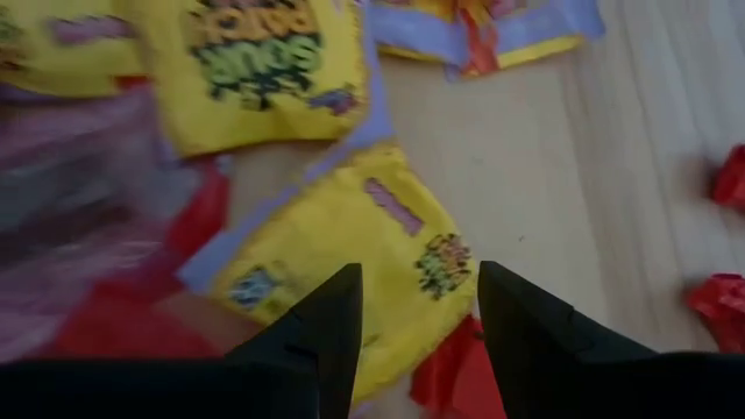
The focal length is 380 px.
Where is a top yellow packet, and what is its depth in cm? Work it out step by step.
Location: (257, 59)
Edges: (155, 77), (366, 77)
Apparent size = 366 - 155 = 211 px
Real size: about 6.5 cm
Distance = focal length * real size / apparent size = 380 * 6.5 / 211 = 11.7 cm
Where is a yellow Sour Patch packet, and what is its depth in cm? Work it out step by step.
Location: (366, 217)
Edges: (290, 205), (425, 355)
Apparent size = sqrt((425 - 290)^2 + (355 - 205)^2) = 202 px
Real size: about 6.9 cm
Distance = focal length * real size / apparent size = 380 * 6.9 / 202 = 13.0 cm
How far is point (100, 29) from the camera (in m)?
0.11
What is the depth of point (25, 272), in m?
0.10
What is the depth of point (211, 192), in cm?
12.2
